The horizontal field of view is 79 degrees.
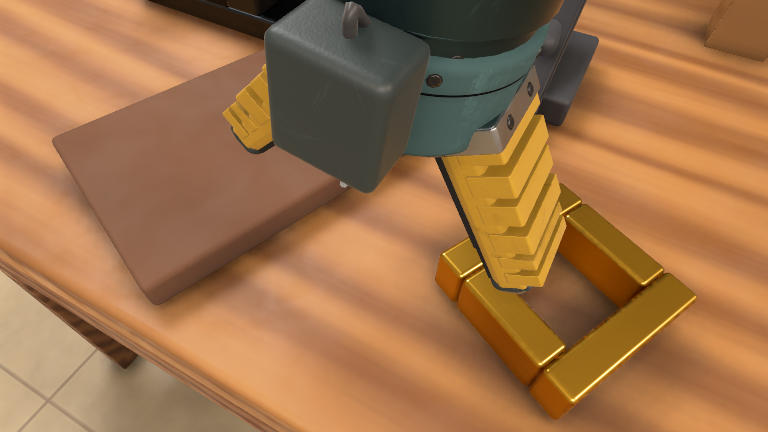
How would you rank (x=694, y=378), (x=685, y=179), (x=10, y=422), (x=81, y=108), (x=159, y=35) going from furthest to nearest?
(x=10, y=422) > (x=159, y=35) > (x=81, y=108) > (x=685, y=179) > (x=694, y=378)

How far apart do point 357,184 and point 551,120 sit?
277 mm

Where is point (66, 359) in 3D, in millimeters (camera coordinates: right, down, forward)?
(-713, 322, 1048)

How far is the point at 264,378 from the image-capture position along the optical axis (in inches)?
9.30

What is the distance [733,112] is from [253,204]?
0.374 metres

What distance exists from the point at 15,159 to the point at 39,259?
0.097 metres

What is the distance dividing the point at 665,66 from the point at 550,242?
322mm

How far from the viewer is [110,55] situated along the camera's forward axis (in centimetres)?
40.3

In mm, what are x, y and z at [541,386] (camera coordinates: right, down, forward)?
(74, 80, 218)

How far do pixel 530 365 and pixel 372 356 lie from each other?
7.9 cm

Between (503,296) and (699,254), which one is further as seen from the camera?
(699,254)

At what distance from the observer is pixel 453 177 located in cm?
15.6

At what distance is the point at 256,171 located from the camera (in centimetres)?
29.3

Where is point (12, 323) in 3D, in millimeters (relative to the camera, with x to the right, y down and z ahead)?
(-874, 253, 1098)

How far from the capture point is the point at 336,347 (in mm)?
247

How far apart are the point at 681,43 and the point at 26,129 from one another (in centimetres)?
55.2

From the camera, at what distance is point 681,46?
0.426 metres

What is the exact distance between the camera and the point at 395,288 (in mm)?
269

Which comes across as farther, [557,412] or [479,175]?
[557,412]

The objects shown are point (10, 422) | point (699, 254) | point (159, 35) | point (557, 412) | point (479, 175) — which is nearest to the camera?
point (479, 175)

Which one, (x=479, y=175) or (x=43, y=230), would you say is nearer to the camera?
(x=479, y=175)

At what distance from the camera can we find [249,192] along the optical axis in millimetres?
282

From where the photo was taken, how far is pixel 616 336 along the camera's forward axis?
0.726 feet
